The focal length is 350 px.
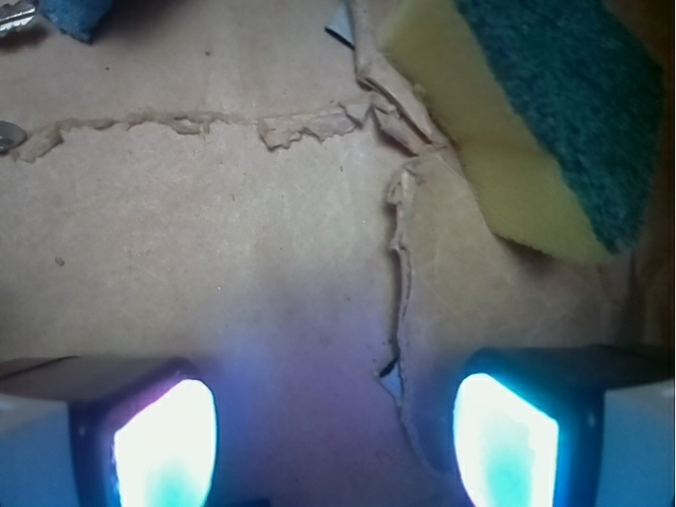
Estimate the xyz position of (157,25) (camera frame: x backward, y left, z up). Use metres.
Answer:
(-0.068, 0.034, 0.048)

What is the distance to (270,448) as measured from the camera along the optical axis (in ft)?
0.227

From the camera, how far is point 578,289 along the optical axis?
0.283 feet

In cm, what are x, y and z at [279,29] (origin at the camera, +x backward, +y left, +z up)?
(-7.4, 0.9, 5.0)

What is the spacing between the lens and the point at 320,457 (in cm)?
7.1

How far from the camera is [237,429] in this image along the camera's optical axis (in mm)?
68

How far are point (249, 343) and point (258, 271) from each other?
0.014 metres

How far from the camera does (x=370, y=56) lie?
75 millimetres

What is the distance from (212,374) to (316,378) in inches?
0.82

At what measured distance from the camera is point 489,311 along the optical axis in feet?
0.265

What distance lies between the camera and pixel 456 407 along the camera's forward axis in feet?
0.248

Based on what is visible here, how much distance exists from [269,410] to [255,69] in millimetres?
71

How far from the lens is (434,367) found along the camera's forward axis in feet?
0.254

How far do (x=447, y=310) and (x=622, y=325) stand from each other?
5.0cm

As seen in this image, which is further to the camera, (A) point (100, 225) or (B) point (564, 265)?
(B) point (564, 265)

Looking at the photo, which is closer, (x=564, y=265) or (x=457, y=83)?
(x=457, y=83)

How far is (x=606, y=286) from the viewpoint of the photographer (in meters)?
0.085

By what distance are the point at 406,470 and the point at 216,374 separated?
47 millimetres

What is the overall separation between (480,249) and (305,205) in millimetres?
42

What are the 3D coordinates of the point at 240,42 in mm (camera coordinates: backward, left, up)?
(-72, 17, 46)

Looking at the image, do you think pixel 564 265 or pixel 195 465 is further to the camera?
pixel 564 265
